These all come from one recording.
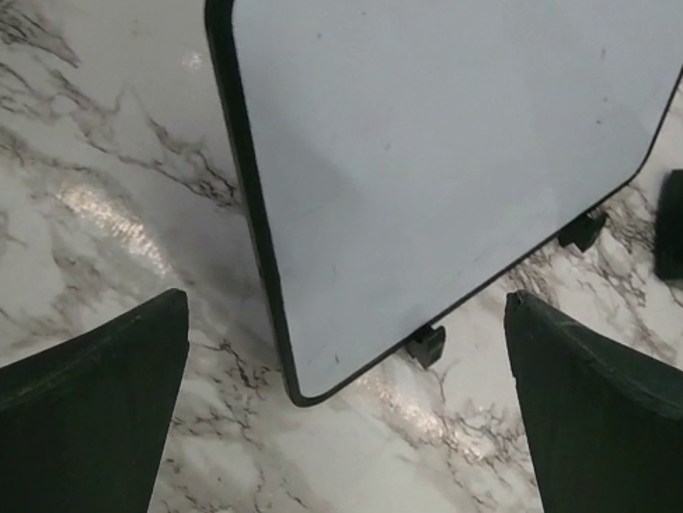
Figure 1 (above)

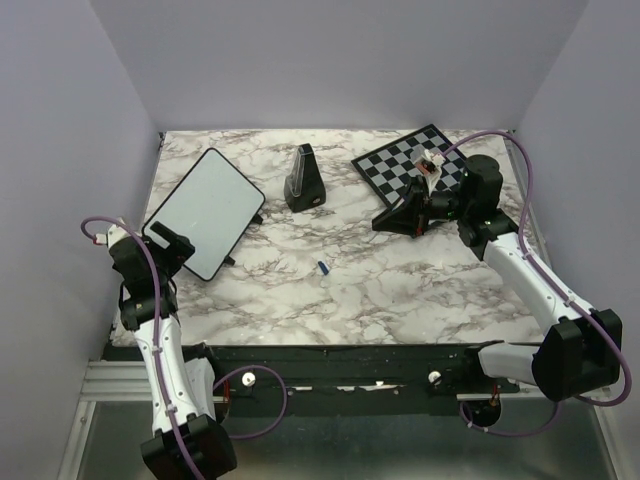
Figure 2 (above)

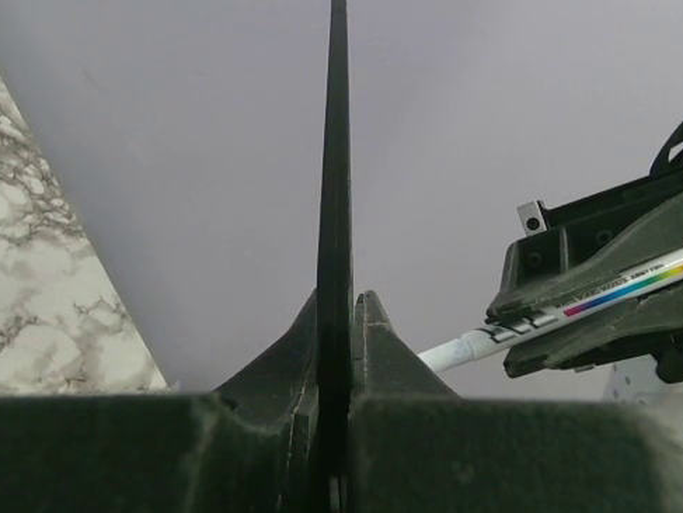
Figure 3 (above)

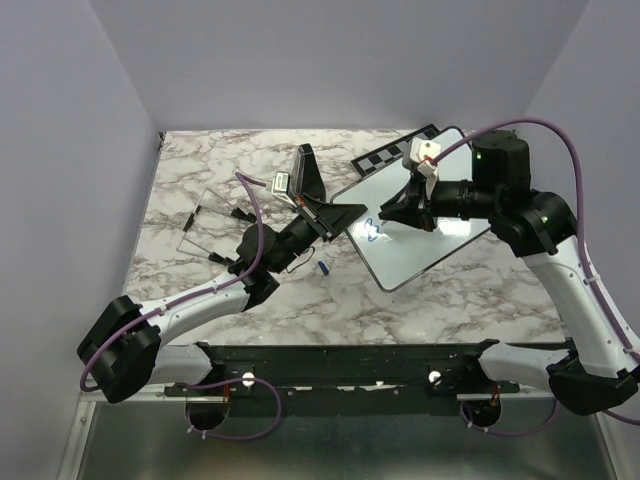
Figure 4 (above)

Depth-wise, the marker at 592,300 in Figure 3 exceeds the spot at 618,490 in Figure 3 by 0.153 meters.
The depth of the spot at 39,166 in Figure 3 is 0.655 meters.
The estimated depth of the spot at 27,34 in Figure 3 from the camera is 0.692 meters.
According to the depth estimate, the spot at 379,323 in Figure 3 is 0.116 meters from the camera.
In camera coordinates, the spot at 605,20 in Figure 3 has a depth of 0.636 meters.
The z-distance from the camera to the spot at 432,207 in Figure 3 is 0.690 meters.
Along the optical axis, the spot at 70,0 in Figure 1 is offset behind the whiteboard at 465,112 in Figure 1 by 0.055 meters.
